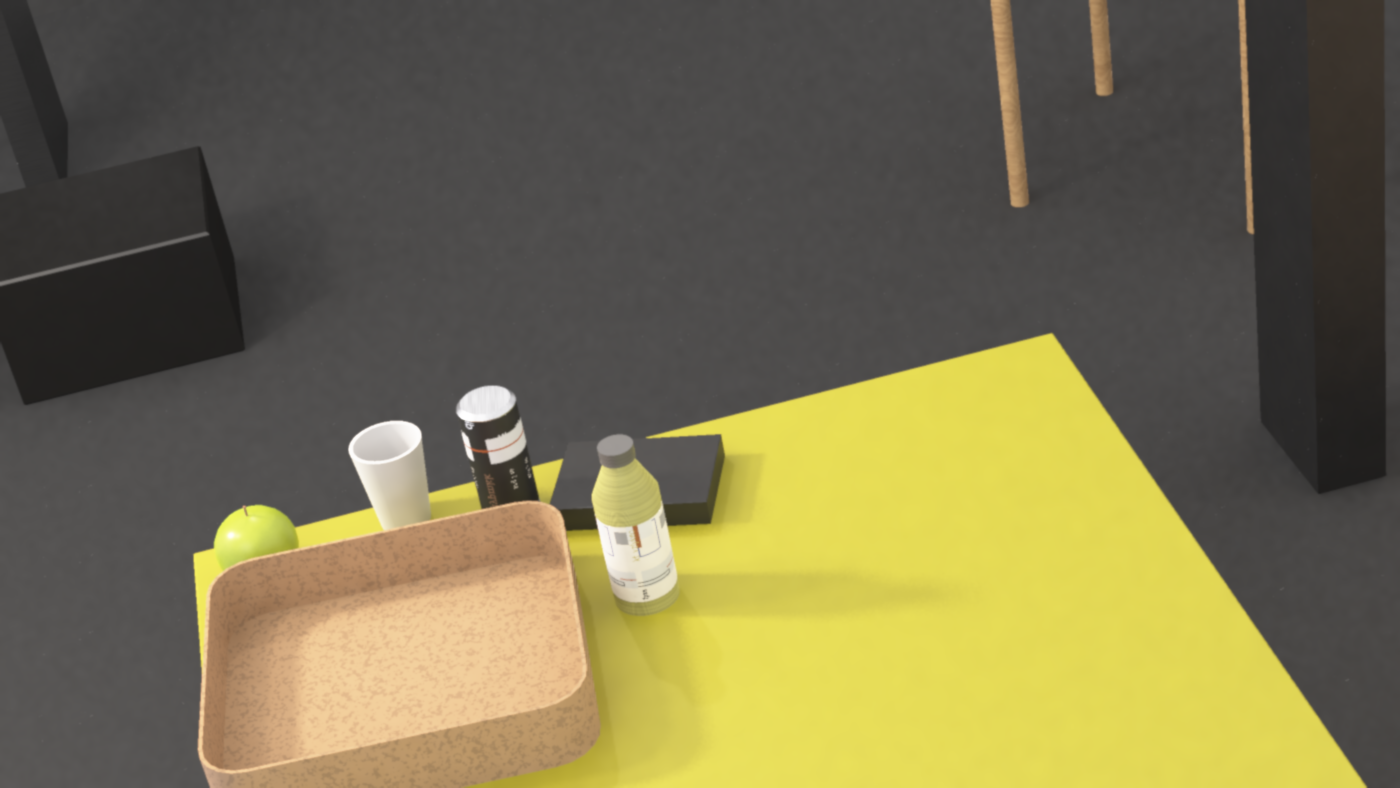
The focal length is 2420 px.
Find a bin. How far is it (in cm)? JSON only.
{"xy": [400, 658], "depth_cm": 205.6}
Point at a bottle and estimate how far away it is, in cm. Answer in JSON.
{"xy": [633, 531], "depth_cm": 200.8}
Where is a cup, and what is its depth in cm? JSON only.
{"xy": [393, 472], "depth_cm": 216.6}
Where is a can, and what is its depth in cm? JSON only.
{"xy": [496, 447], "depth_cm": 212.5}
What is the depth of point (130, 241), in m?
3.694
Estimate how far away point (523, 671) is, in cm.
201.5
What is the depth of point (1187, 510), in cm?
308.3
